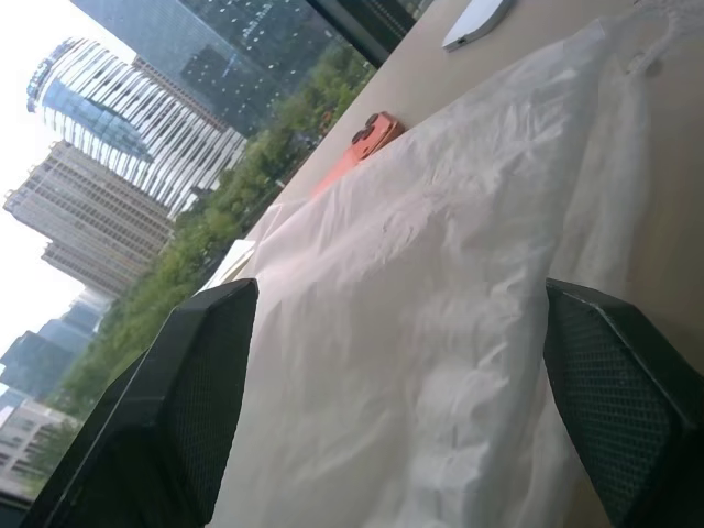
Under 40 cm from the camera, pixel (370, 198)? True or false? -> True.
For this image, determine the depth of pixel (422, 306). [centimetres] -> Approximately 11.4 cm.
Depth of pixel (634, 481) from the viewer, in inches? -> Approximately 2.5 in.
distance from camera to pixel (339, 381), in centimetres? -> Approximately 12.2 cm.
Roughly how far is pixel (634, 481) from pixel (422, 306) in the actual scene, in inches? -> Approximately 2.3 in.
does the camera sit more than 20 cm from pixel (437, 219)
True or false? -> False.
